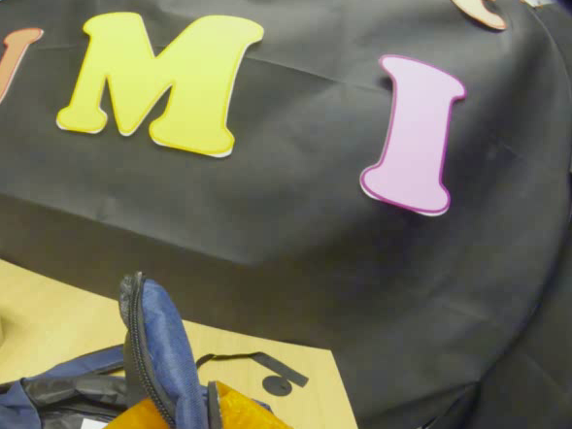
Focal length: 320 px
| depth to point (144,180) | 19.6in |
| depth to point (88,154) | 18.9in |
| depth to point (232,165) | 19.9in |
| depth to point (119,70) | 18.1in |
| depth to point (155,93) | 18.7in |
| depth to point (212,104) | 19.2in |
